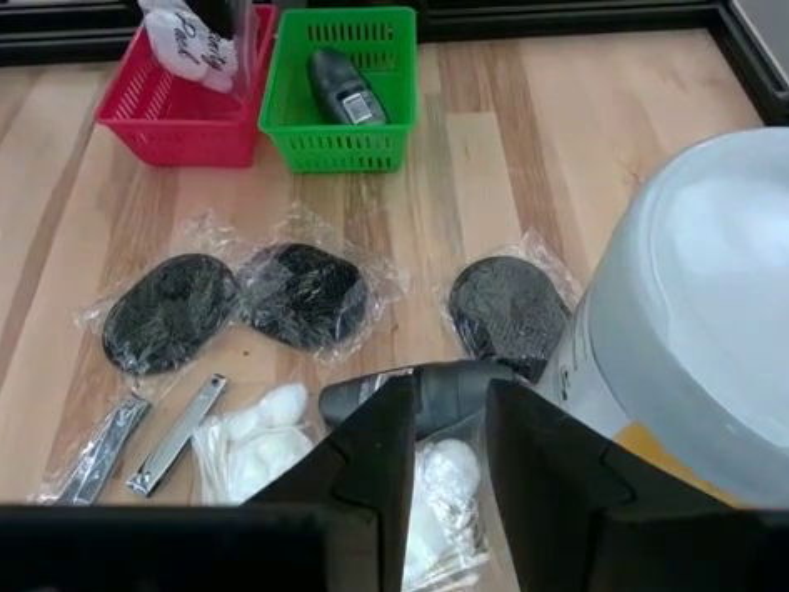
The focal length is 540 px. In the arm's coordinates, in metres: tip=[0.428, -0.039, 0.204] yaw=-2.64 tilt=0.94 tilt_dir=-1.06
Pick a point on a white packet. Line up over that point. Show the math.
White packet: at (449, 486)
Where the gripper would land: (428, 550)
Gap right in the image: about 0.011 m
Gap up in the image: about 0.028 m
Image right, in the arm's axes = (cos(yaw), sin(yaw)) = (cos(-2.64), sin(-2.64)) = (-0.877, -0.481)
Image up, in the arm's axes = (-sin(yaw), cos(yaw)) = (0.481, -0.877)
Move = gap right * image right + gap up * image up = 0.011 * (-0.877, -0.481) + 0.028 * (0.481, -0.877) = (0.004, -0.030) m
Goal = tip + move = (0.428, -0.039) + (0.004, -0.030) = (0.432, -0.069) m
Length of the move = sqrt(0.004^2 + (-0.030)^2) = 0.030 m
Lined up already (within 0.02 m)? 0.030 >= 0.02, so no
